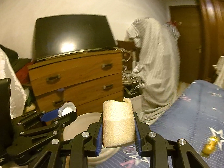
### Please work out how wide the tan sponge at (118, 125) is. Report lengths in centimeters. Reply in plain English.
The tan sponge at (118, 125) is approximately 3.1 cm in width.

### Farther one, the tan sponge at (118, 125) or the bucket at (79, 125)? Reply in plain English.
Measured from the camera, the farther of the tan sponge at (118, 125) and the bucket at (79, 125) is the bucket.

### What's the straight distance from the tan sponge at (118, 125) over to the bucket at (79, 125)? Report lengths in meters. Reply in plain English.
Measured in 3D, the distance from the tan sponge at (118, 125) to the bucket at (79, 125) is 0.405 m.

